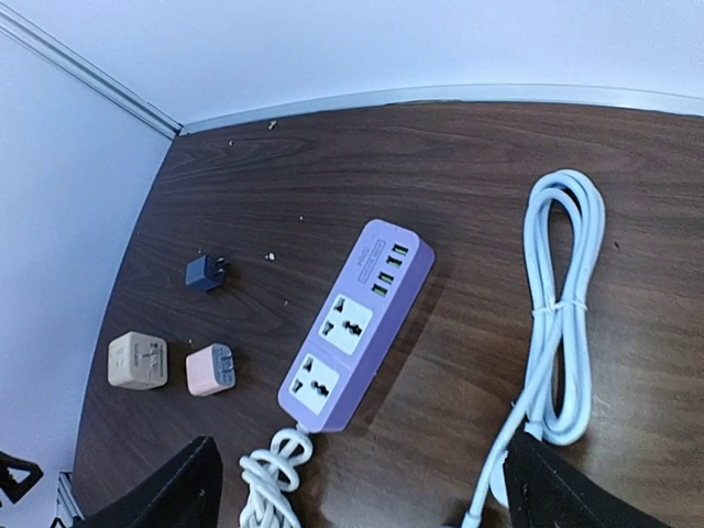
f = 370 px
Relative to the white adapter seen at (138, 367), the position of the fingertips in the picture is lower.
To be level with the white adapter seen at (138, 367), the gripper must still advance 21.3 cm.
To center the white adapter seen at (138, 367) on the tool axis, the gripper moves 24.5 cm to the left and 16.2 cm down.
